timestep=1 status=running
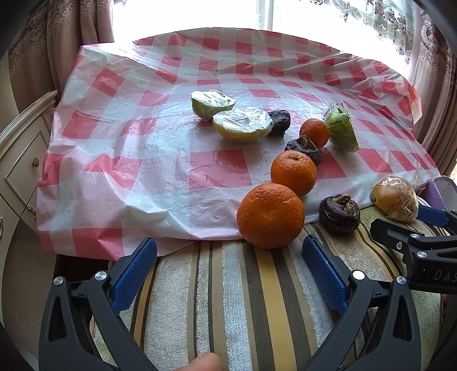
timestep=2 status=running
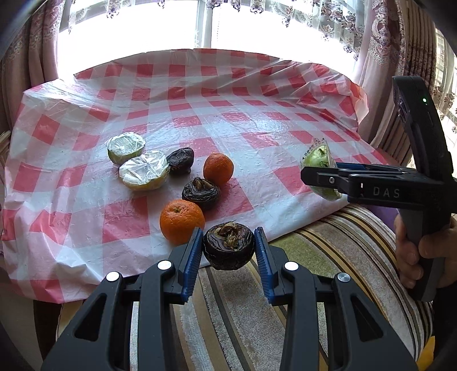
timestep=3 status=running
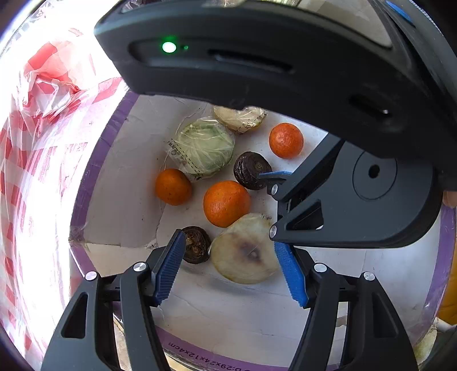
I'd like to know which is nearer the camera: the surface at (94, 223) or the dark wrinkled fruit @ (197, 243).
surface at (94, 223)
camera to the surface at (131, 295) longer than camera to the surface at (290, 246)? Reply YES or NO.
NO
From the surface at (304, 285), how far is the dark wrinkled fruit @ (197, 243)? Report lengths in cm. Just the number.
11.4
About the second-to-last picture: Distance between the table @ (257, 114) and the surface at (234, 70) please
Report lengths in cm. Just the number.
29.2
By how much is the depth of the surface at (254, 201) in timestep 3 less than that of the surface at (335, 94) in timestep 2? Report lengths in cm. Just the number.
23.4
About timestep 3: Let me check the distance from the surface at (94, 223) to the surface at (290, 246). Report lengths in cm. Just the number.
14.2
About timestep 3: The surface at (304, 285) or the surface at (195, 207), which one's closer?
surface at (304, 285)
